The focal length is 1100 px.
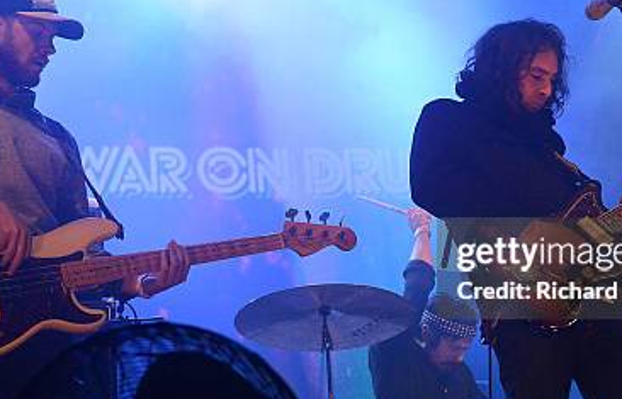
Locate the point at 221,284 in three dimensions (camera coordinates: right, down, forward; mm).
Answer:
(-635, 604, 7888)

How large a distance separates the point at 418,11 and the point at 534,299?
5.26 m

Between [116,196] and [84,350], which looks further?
[116,196]

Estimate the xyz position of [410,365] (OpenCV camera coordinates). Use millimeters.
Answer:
(605, 1011, 6710)

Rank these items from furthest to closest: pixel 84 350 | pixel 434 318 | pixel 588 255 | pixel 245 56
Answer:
pixel 245 56 > pixel 434 318 > pixel 588 255 > pixel 84 350

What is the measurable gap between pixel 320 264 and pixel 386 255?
54cm

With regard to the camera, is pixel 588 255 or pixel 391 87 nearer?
pixel 588 255

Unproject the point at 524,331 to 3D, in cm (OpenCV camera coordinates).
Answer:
(75, 47, 387)

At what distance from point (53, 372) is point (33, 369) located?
8.65ft

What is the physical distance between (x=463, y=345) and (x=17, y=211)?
10.4ft

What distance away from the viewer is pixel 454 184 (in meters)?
4.15

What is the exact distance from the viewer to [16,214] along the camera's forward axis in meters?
4.73

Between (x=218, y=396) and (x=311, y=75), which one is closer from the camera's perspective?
(x=218, y=396)

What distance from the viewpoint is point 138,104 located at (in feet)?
25.8

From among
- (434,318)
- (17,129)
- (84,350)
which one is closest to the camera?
(84,350)

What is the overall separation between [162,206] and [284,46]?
158 cm

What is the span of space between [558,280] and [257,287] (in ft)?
13.7

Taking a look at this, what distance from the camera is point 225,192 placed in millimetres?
7850

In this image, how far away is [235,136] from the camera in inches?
314

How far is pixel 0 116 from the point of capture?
4950 millimetres

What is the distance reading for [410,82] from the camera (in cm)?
869

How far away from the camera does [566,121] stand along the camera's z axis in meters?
9.06

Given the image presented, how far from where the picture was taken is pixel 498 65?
14.7 ft
